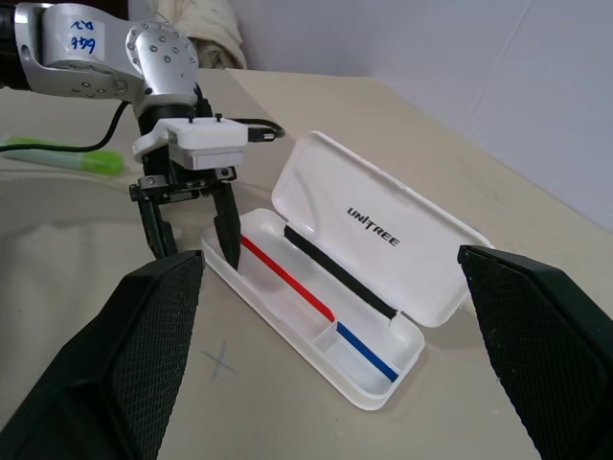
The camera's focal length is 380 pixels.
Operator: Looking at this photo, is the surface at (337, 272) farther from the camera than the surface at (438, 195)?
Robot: no
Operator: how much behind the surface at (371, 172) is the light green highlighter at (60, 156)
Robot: approximately 6.7 cm
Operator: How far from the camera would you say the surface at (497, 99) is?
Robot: approximately 68.6 cm
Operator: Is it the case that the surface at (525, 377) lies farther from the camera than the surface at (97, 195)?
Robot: no
